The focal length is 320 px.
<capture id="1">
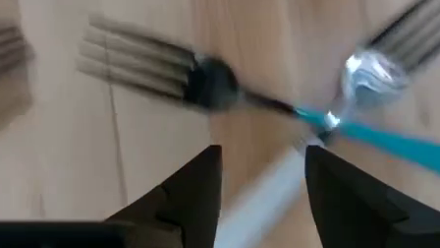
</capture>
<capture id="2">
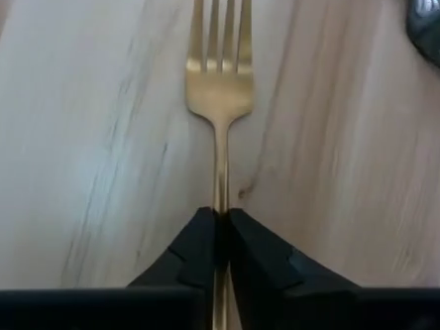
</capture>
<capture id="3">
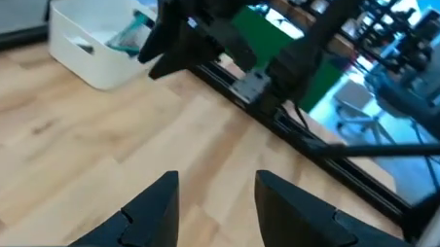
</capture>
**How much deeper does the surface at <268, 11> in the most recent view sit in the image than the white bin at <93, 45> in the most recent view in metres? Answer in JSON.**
{"result_m": 1.438}

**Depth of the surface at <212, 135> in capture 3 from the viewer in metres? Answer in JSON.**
{"result_m": 0.553}

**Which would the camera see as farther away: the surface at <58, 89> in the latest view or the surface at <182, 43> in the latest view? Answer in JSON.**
{"result": "surface at <58, 89> in the latest view"}

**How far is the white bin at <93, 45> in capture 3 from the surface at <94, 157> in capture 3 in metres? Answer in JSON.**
{"result_m": 0.167}

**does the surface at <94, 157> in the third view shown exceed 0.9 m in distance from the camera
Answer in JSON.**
{"result": false}

